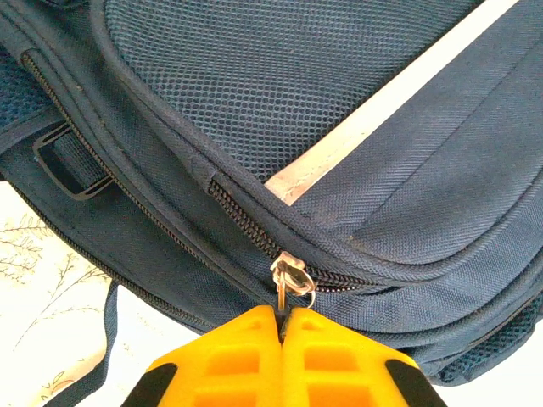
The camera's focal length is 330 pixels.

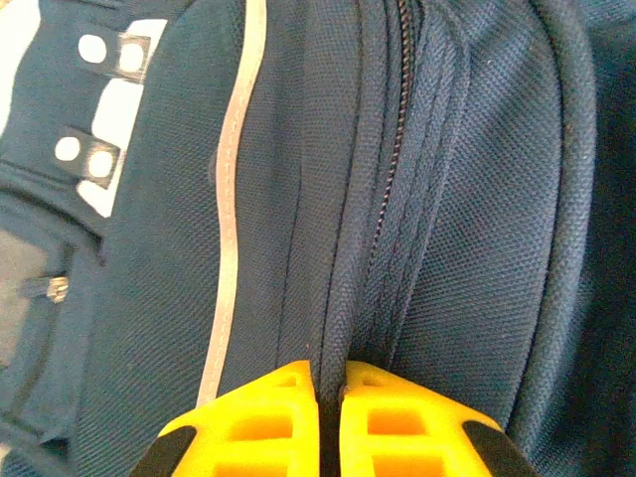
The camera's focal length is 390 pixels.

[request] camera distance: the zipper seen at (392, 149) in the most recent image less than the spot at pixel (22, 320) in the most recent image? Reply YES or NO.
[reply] YES
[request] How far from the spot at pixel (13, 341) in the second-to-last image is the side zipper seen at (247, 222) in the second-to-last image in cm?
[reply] That's roughly 16.7 cm.
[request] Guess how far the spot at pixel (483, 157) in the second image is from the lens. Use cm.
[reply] 8.7 cm.
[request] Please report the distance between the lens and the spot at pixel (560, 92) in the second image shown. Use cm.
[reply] It's 8.2 cm away.
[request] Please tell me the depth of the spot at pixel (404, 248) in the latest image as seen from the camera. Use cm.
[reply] Roughly 8.8 cm from the viewpoint.
